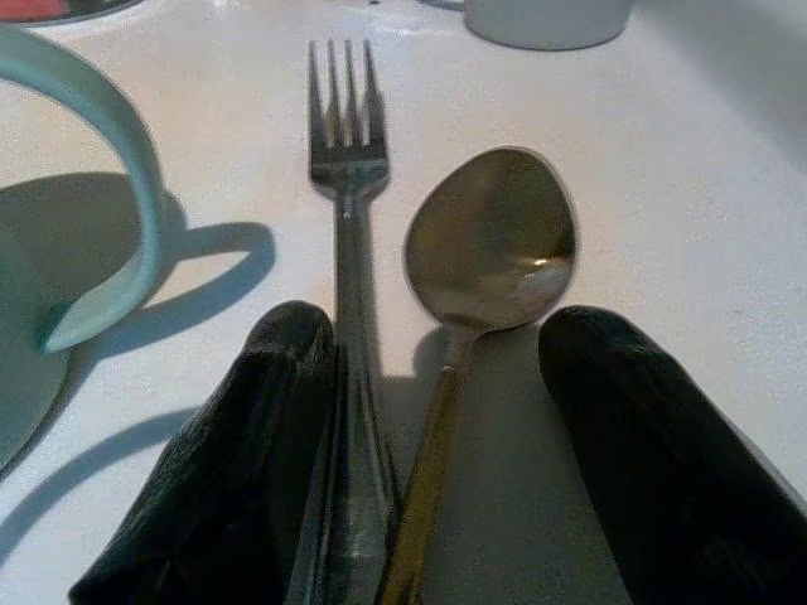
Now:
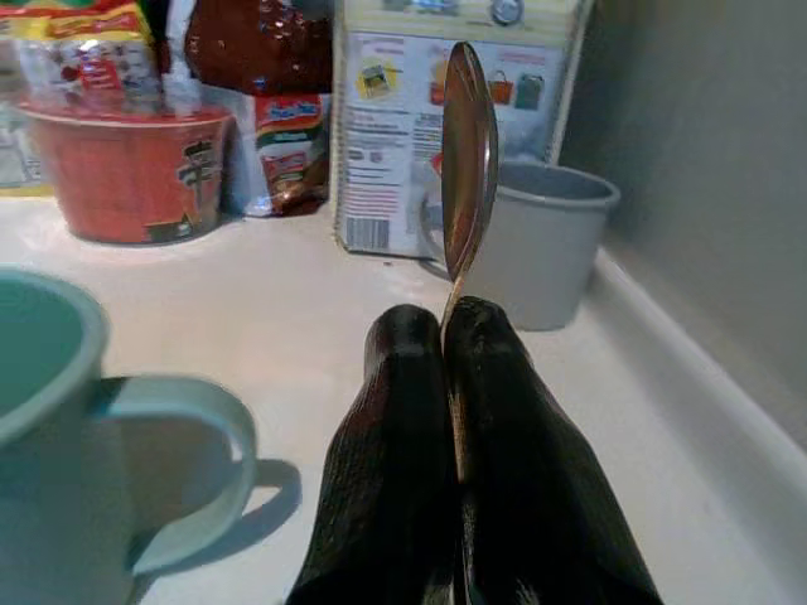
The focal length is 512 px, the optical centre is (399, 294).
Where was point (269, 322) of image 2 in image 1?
[225, 82]
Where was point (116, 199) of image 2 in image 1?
out of view
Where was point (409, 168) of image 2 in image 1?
out of view
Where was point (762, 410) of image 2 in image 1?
out of view
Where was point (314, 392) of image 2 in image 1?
[286, 148]
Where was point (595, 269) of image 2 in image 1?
out of view
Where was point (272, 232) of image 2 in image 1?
out of view
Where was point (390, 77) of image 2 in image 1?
out of view
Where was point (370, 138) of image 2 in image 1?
out of view
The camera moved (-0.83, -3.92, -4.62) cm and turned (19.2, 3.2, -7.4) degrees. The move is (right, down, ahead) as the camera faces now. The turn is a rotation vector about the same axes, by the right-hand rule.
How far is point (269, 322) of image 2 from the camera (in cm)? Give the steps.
In image 1: (225, 82)
Lens distortion: small
Corrected for the turn = (225, 82) rotated by (-19.2, -3.2, 7.4) degrees = (225, 242)
Parallax in y = 242 - 322 = -80 px
Pixels from centre = 242 - 294 = -52 px
Depth = (focal length * move down - pixels from centre * move ahead) / parallax = (512 * (-3.92) - (-52) * (-4.62)) / (-80) = (-2007.04 - 240.24) / (-80) = -2247.28 / (-80) = 28.1 cm
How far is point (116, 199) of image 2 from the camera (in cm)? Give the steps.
In image 1: out of view, so can't triangulate
Estimated depth: about 32.8 cm
